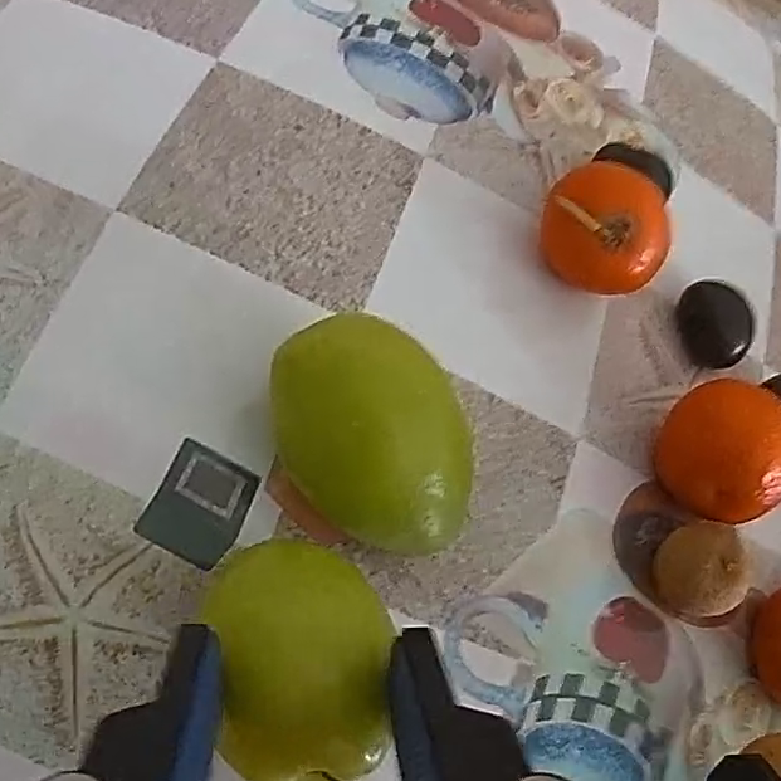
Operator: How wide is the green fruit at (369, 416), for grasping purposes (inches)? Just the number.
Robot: 1.5
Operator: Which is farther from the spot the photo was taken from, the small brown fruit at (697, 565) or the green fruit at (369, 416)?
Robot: small brown fruit
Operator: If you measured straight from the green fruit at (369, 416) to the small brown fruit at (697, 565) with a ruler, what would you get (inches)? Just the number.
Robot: 3.9
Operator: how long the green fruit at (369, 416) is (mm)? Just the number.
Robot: 53
